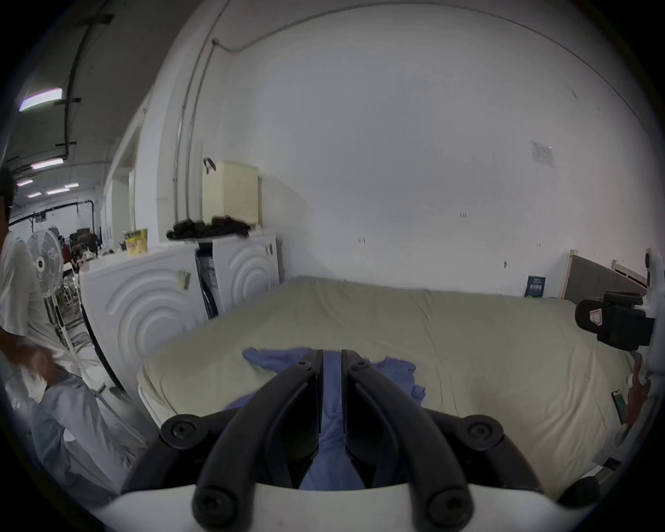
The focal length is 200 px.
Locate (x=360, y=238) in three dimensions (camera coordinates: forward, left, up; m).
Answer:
(1.270, -0.179, 0.183)

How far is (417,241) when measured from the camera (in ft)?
3.736

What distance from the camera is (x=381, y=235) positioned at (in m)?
1.212

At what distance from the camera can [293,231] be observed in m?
1.440

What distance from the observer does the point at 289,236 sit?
1.467 metres

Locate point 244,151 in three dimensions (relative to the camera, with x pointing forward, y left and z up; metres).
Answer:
(1.446, 0.782, 1.026)

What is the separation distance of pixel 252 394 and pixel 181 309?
0.560 meters

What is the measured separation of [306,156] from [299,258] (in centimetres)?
76.7

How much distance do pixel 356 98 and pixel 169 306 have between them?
1.627 metres

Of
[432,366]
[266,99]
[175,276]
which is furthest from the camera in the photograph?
[266,99]

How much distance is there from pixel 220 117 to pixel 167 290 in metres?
1.915

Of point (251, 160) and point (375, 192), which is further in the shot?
point (251, 160)

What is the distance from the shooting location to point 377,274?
1280 mm

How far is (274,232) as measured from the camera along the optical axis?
1.331 meters

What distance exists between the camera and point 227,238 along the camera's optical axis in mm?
919

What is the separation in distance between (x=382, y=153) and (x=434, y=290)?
93.1 centimetres

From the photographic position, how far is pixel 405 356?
0.540 meters

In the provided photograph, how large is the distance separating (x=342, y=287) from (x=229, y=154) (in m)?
1.632

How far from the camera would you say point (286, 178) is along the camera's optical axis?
1361mm

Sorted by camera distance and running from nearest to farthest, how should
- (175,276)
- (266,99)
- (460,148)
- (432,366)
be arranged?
(432,366) → (175,276) → (460,148) → (266,99)

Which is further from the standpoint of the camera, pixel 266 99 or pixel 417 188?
pixel 266 99

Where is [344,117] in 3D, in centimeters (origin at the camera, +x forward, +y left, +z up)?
(109.9, -8.1, 102.1)

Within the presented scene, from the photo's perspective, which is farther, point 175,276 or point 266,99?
point 266,99
